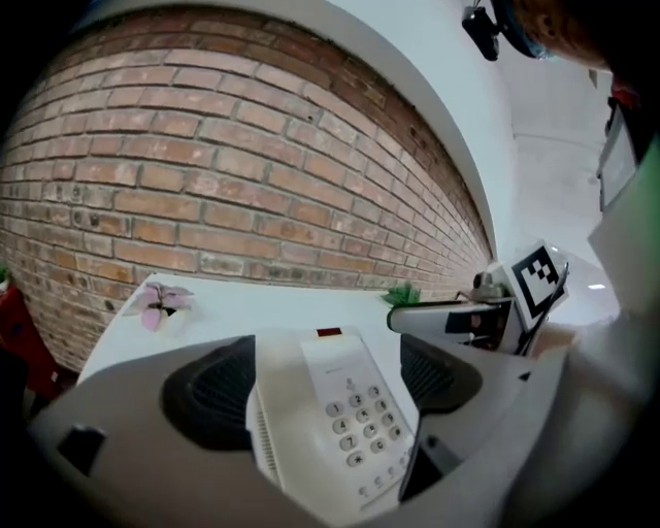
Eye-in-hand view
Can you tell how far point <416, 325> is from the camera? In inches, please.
approx. 4.9 inches
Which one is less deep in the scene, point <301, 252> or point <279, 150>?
point <279, 150>
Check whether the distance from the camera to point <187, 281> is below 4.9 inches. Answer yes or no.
no
